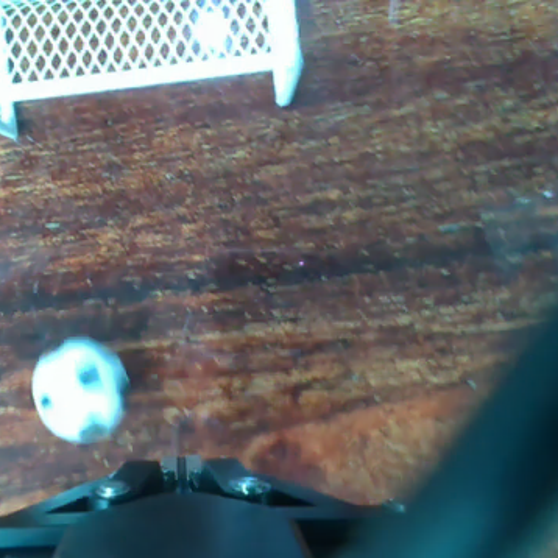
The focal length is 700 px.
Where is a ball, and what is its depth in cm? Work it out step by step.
Pixel: (80, 373)
Opposite edges: (79, 339), (79, 443)
Size in pixels = 443 - 339 = 104 px
Actual size ≈ 4.1 cm
Distance = focal length · actual size / size in pixels = 700 · 4.1 / 104 = 27.6 cm
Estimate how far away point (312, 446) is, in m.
0.28
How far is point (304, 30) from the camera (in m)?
0.28
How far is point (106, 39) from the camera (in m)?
0.28
